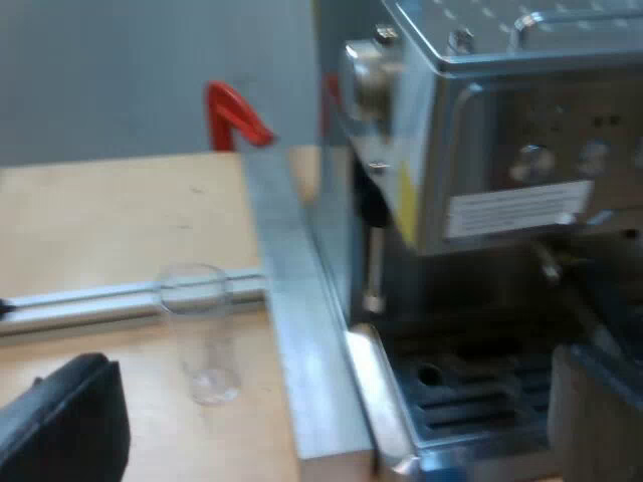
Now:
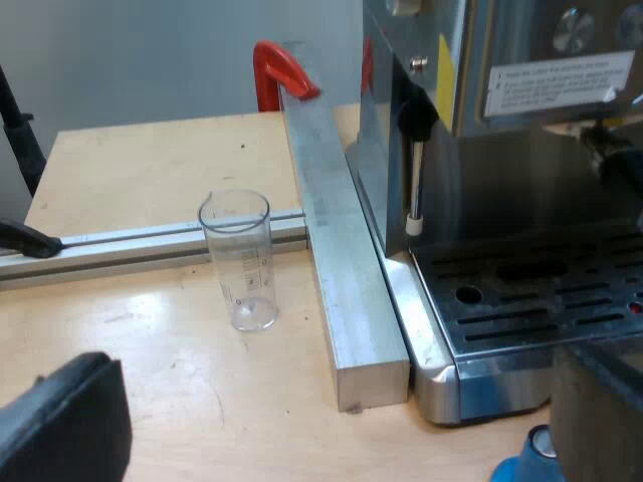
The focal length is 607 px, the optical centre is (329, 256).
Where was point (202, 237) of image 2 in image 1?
[156, 302]
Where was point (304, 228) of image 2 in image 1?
[263, 290]
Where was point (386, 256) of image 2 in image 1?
[347, 328]
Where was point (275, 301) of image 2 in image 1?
[235, 371]
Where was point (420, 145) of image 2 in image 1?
[380, 231]
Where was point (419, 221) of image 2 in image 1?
[381, 300]
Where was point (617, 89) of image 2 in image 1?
[574, 213]
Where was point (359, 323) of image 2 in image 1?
[319, 406]
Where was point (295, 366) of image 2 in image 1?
[254, 444]
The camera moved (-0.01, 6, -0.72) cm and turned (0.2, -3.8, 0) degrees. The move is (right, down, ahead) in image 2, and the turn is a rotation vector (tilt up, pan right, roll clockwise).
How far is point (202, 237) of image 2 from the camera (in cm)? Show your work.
Match in image 1: (156, 302)
Lens distortion: small
With the camera's turn undone = (156, 302) rotated by (-0.2, 3.8, 0) degrees = (199, 303)
Parallax in y = 303 − 237 = 66 px
Pixels from centre = 303 − 256 = 47 px
Depth = (focal length × move down − pixels from centre × move ahead) / parallax = (607 × 6 − 47 × (-0.72)) / 66 = (3642 − (-33.84)) / 66 = 3675.84 / 66 = 55.7 cm
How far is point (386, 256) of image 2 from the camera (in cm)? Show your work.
Match in image 1: (347, 328)
Lens distortion: small
With the camera's turn undone = (347, 328) rotated by (-0.2, 3.8, 0) degrees = (387, 330)
Parallax in y = 330 − 256 = 74 px
Pixels from centre = 330 − 256 = 74 px
Depth = (focal length × move down − pixels from centre × move ahead) / parallax = (607 × 6 − 74 × (-0.72)) / 74 = (3642 − (-53.28)) / 74 = 3695.28 / 74 = 49.9 cm
